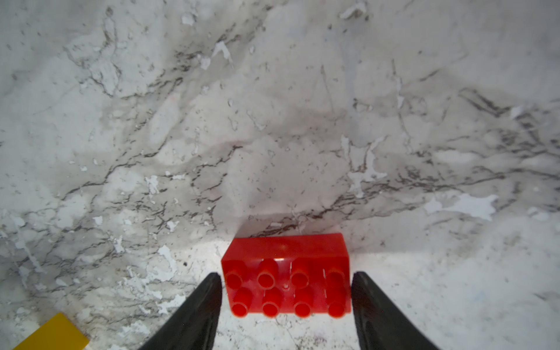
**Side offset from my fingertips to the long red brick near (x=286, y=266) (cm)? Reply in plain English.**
Should be 0.2 centimetres right.

